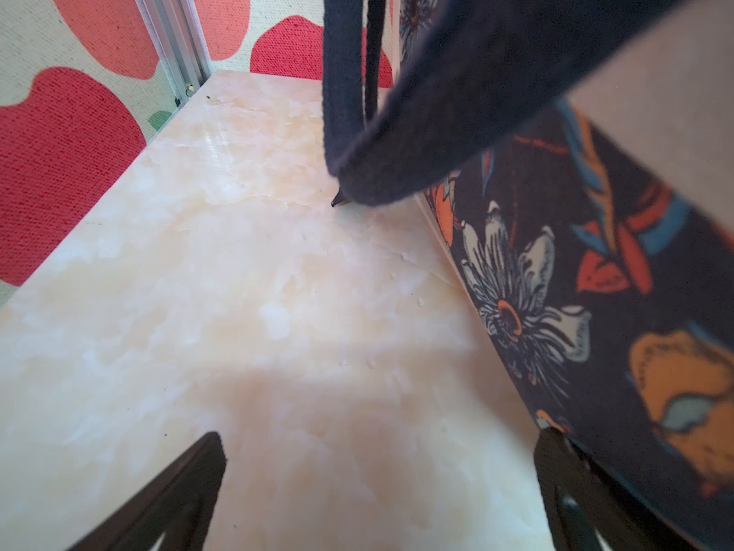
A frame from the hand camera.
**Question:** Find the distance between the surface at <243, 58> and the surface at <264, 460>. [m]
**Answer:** Around 0.418 meters

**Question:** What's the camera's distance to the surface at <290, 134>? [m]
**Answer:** Around 0.291 meters

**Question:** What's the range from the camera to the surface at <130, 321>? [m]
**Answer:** Around 0.177 meters

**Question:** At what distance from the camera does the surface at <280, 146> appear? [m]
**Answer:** Around 0.279 meters

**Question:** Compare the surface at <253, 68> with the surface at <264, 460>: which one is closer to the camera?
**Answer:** The surface at <264, 460>

